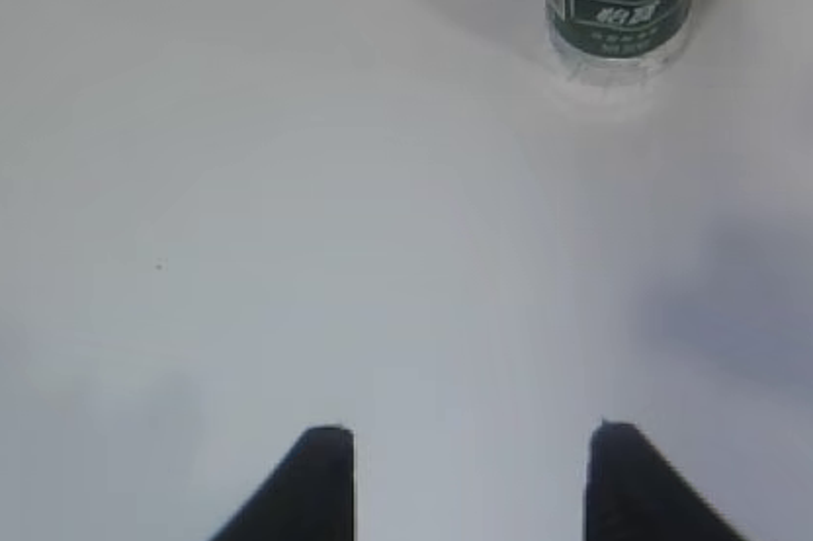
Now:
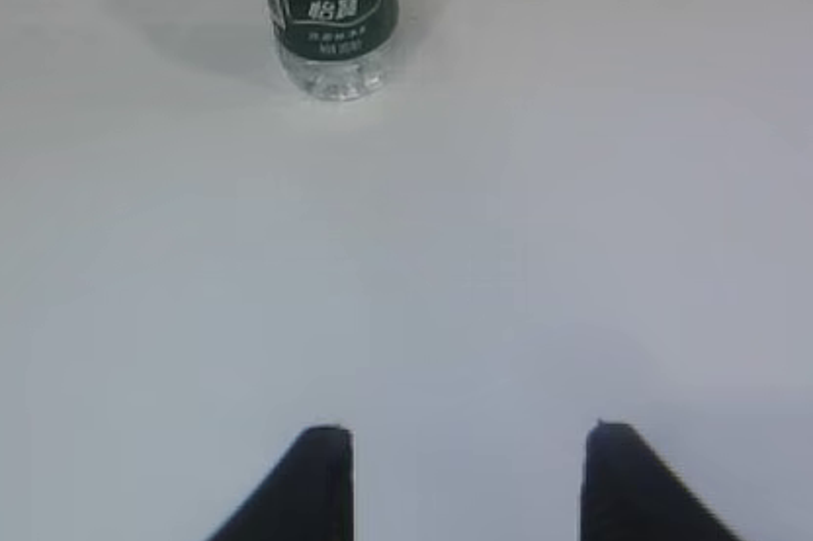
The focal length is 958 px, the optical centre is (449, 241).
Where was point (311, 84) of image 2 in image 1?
[583, 69]
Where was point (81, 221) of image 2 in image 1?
[340, 213]
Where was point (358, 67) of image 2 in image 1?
[640, 59]
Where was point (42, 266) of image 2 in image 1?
[304, 262]
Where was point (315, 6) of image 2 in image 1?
[605, 12]
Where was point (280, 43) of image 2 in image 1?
[554, 27]
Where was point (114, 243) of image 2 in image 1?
[373, 244]
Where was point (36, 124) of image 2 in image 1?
[294, 84]
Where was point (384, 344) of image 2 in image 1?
[641, 408]
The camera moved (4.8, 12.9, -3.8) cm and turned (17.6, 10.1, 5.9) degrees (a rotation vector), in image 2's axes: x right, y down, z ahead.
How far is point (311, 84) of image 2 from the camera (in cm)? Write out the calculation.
Match in image 1: (583, 69)
Lens distortion: small
Without the rotation = (583, 69) rotated by (-17.6, -10.1, -5.9) degrees = (409, 362)
Parallax in y = 362 - 84 = 278 px
Pixels from centre = 362 - 241 = 121 px
Depth = (focal length × move down - pixels from centre × move ahead) / parallax = (958 × 12.9 - 121 × (-3.8)) / 278 = (12358.2 - (-459.8)) / 278 = 12818 / 278 = 46.1 cm
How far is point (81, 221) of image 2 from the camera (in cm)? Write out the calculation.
Match in image 1: (340, 213)
Lens distortion: small
Without the rotation = (340, 213) rotated by (-17.6, -10.1, -5.9) degrees = (168, 541)
Parallax in y = 541 - 221 = 320 px
Pixels from centre = 541 - 241 = 300 px
Depth = (focal length × move down - pixels from centre × move ahead) / parallax = (958 × 12.9 - 300 × (-3.8)) / 320 = (12358.2 - (-1140)) / 320 = 13498.2 / 320 = 42.2 cm
